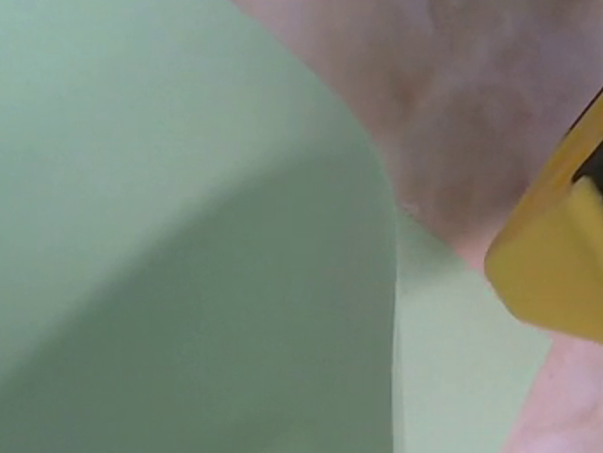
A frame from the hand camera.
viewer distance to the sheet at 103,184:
14.0 cm
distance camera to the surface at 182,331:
14.0 cm
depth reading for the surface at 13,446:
12.7 cm
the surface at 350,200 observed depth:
15.8 cm
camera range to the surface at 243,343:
14.4 cm
